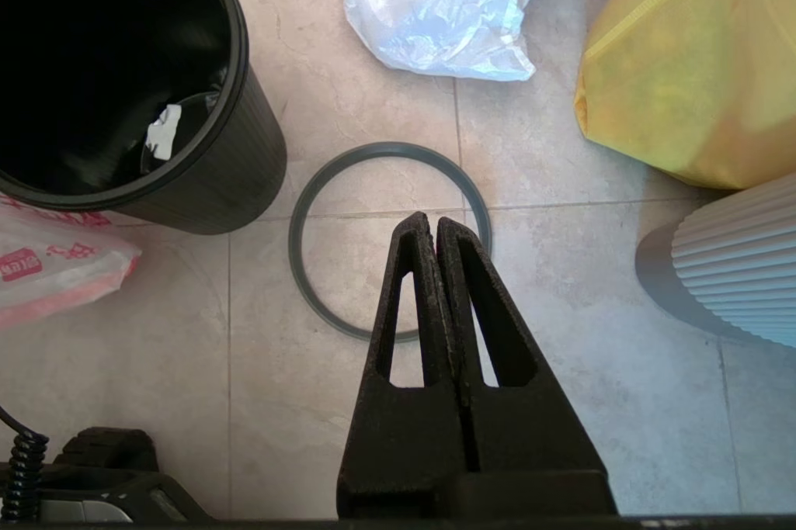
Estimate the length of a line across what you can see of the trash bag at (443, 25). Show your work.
Real size ≈ 20.8 cm
Opposite edges: (352, 25), (520, 25)
Apparent size = 520 - 352 = 168 px
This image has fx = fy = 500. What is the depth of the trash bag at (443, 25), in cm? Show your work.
Depth = focal length × real size / apparent size = 500 × 20.8 / 168 = 61.9 cm
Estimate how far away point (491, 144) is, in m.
0.645
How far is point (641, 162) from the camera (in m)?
0.635
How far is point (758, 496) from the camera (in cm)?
58.0
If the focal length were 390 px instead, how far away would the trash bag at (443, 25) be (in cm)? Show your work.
Depth = focal length × real size / apparent size = 390 × 20.8 / 168 = 48.3 cm
